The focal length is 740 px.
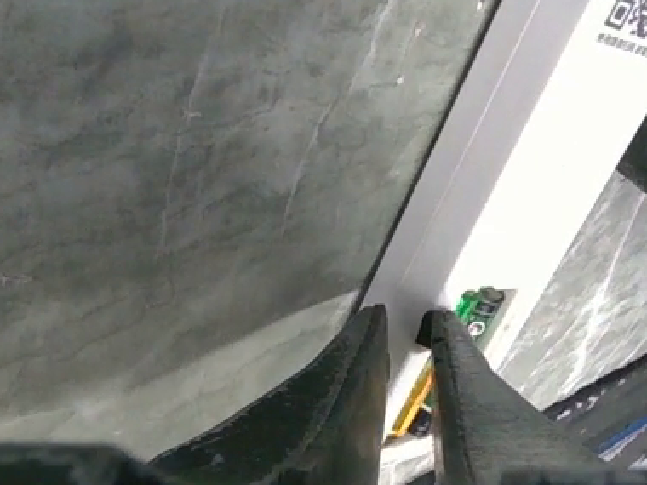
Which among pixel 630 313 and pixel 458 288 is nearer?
pixel 458 288

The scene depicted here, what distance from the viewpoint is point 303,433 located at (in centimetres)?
8.6

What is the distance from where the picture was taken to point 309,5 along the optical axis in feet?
0.361

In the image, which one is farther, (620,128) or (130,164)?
(620,128)

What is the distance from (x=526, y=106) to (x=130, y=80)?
64mm

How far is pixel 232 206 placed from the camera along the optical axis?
0.127m

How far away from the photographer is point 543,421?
86mm

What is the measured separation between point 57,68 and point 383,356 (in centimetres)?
7.7

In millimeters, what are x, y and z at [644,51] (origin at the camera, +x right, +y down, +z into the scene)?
(59, -35, 127)

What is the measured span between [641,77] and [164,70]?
8.6cm

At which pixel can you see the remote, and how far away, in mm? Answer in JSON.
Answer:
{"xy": [603, 46], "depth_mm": 121}

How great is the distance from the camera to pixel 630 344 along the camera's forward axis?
30.0cm

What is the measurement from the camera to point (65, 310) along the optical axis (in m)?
0.121

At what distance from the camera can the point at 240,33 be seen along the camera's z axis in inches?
4.21

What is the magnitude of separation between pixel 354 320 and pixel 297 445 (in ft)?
0.177

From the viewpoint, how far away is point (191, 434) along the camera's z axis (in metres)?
0.159

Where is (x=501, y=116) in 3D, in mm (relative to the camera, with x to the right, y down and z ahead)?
(32, -23, 129)

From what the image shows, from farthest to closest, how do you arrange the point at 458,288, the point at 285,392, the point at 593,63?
the point at 458,288 > the point at 593,63 > the point at 285,392
